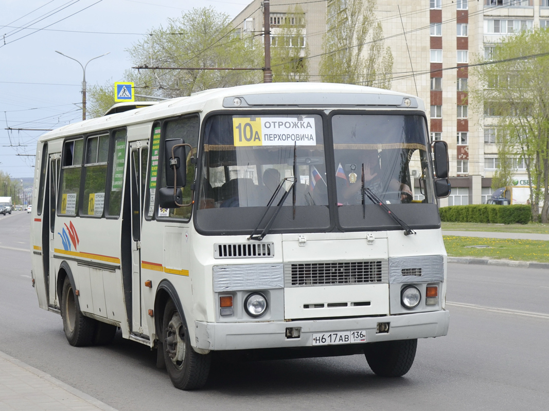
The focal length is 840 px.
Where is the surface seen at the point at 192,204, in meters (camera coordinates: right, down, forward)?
(-0.69, -0.01, 7.03)

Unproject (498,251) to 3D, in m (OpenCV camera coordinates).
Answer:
(6.67, 1.39, 24.98)

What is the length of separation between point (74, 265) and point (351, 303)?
4615mm

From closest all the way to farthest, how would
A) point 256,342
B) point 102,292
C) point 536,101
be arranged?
point 256,342
point 102,292
point 536,101

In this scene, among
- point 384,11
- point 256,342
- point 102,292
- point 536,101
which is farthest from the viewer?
point 384,11

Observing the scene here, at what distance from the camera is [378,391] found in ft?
23.9

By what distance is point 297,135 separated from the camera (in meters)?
7.16

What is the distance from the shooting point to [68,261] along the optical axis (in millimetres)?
10586

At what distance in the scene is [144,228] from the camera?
8.24m

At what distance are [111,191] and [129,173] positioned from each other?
551 mm

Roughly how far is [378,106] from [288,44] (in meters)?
56.9

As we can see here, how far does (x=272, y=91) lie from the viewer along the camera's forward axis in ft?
23.7

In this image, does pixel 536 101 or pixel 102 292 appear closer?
pixel 102 292

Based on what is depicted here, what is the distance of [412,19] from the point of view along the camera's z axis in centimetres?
7580

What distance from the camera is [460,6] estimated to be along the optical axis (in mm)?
78095

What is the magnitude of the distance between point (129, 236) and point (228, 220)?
2205 mm

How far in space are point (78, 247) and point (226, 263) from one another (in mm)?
3961

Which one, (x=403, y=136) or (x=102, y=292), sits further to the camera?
(x=102, y=292)

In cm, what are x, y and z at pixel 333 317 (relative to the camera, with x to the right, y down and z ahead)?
(49, 93, 695)

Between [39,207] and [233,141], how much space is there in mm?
5706

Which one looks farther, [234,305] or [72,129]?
[72,129]

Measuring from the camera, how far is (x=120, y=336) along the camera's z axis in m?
11.4

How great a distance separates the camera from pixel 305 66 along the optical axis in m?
61.9
